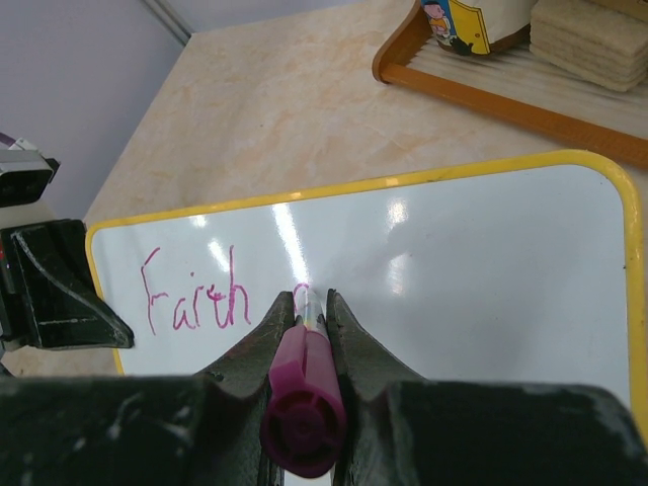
The board located at (486,285) and the magenta marker located at (302,385) differ in depth, and the closer of them is the magenta marker.
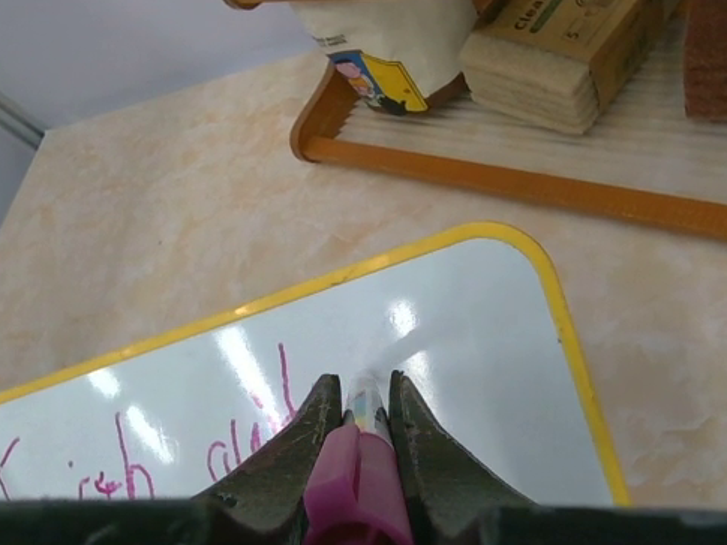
The spot at (179,476) and the spot at (669,175) differ in depth, and the closer of them is the spot at (179,476).
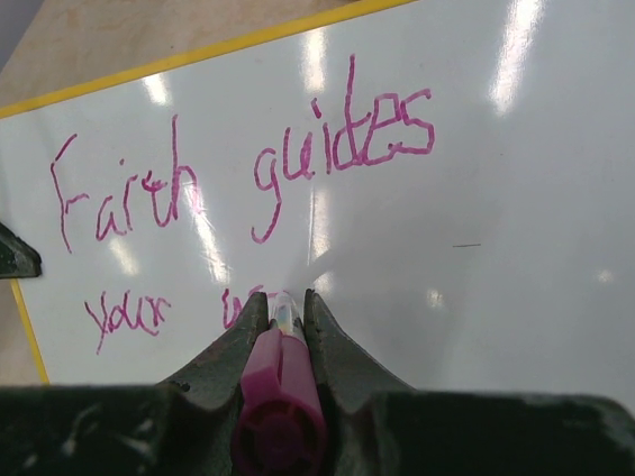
The spot at (462,110) and the pink marker located at (280,400) differ in depth, and the closer of them is the pink marker located at (280,400).
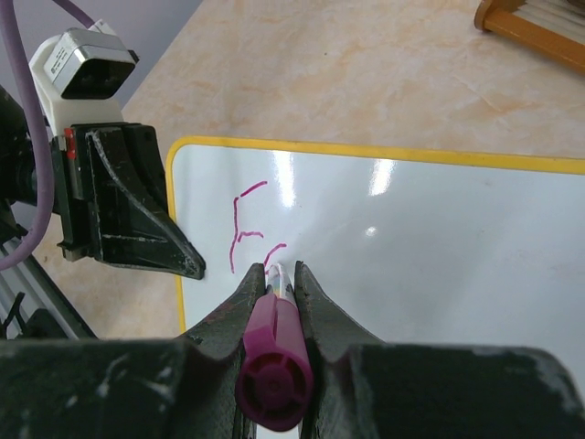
The spot at (340,298) and the magenta marker located at (275,358) differ in depth, and the closer of them is the magenta marker located at (275,358).
